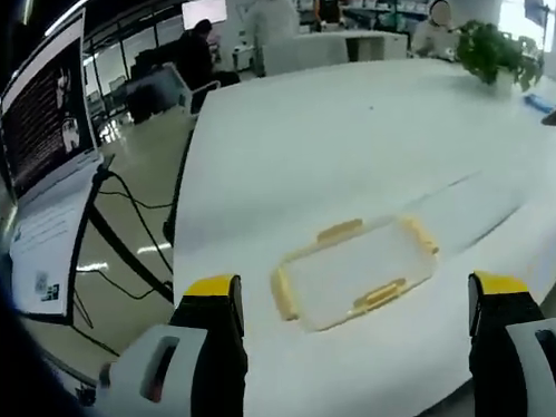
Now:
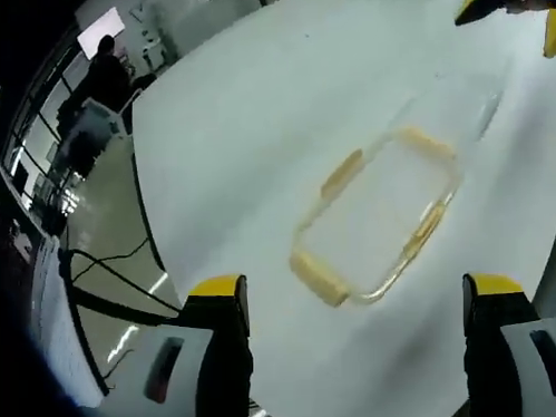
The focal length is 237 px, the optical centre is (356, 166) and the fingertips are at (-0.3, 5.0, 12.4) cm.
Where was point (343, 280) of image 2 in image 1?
[299, 306]
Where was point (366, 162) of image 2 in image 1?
[364, 231]
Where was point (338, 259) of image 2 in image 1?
[305, 290]
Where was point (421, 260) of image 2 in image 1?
[369, 318]
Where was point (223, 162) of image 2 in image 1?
[258, 183]
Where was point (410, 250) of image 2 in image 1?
[359, 307]
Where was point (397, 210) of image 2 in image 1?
[367, 275]
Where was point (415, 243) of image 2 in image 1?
[364, 304]
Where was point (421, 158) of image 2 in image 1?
[408, 245]
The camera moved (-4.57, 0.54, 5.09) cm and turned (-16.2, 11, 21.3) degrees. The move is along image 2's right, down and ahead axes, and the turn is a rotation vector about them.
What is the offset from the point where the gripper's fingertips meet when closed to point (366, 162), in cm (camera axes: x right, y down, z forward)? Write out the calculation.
In image 1: (364, 231)
Lens distortion: small
With the camera's turn undone = (364, 231) rotated by (16.2, -11, -21.3) degrees = (330, 165)
Shift in x = 330 - 366 = -36 px
Pixels from centre = 330 - 356 = -26 px
Depth = (focal length × move right - pixels from centre × move ahead) / shift = (237 × (-4.57) - (-26) × 5.09) / (-36) = (-1083.09 - (-132.34)) / (-36) = -950.75 / (-36) = 26.4 cm
Right of the camera = (x - centre x) × depth / focal length = (366 - 356) × 26.4 / 237 = 1.1 cm
Down from the camera = (y - centre y) × depth / focal length = (162 - 166) × 26.4 / 237 = -0.4 cm
Offset = (right, down, depth) - fingertips = (1.1, -0.4, 26.4) - (-0.3, 5.0, 12.4) = (1.4, -5.4, 14.0) cm
Would the fingertips close on that exact spot? no
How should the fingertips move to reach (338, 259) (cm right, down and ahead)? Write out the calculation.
In image 1: (305, 290)
Lens distortion: significant, but it mostly cancels in the depth
With the camera's turn undone = (305, 290) rotated by (16.2, -11, -21.3) degrees = (299, 235)
Shift in x = 299 - 338 = -39 px
Pixels from centre = 299 - 356 = -57 px
Depth = (focal length × move right - pixels from centre × move ahead) / shift = (237 × (-4.57) - (-57) × 5.09) / (-39) = (-1083.09 - (-290.13)) / (-39) = -792.96 / (-39) = 20.3 cm
Right of the camera ≈ -1.6 cm
Down from the camera ≈ 8.4 cm
Offset = (right, down, depth) - fingertips = (-1.6, 8.4, 20.3) - (-0.3, 5.0, 12.4) = (-1.3, 3.4, 7.9) cm
Would the fingertips close on that exact spot? no
